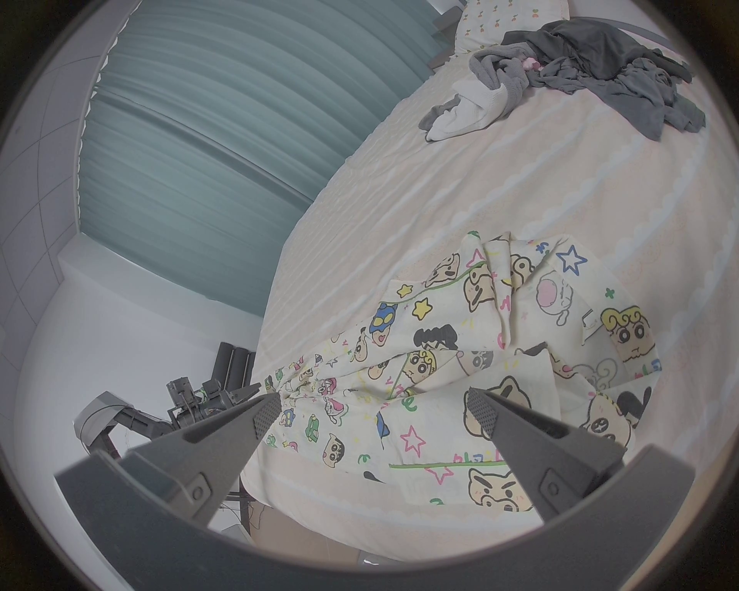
The estimated depth of point x=258, y=149 from the camera is 108.7 centimeters.
The camera is separated from point x=439, y=117 by 31.9 centimeters.
In this photo, of point x=428, y=334 and point x=303, y=472, the more distant one is point x=303, y=472.
